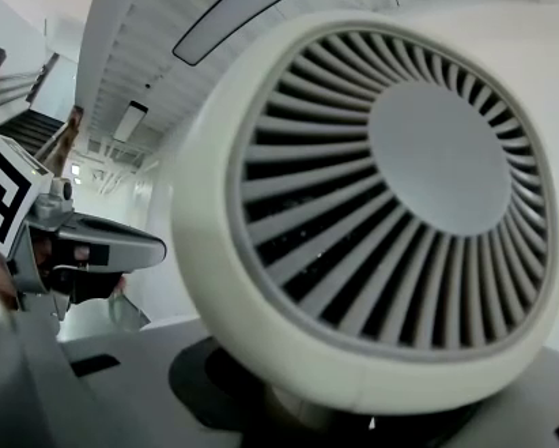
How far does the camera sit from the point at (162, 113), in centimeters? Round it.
Roughly 258 cm
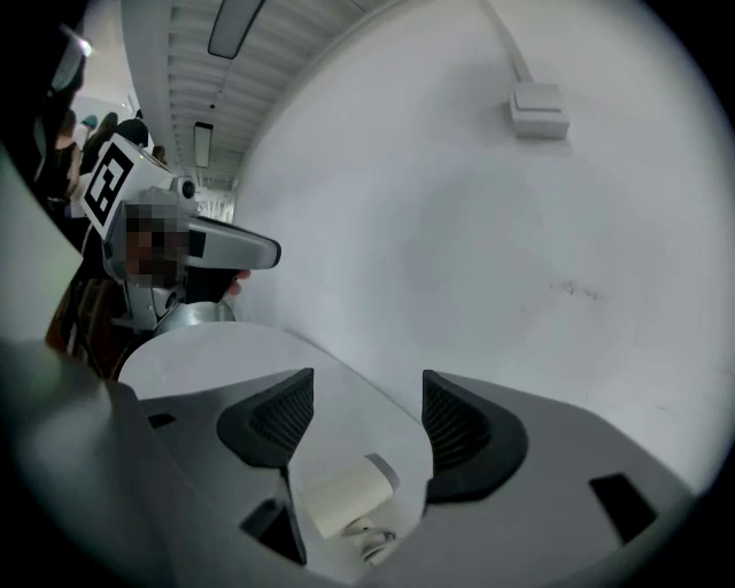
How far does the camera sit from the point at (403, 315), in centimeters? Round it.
Roughly 34 cm
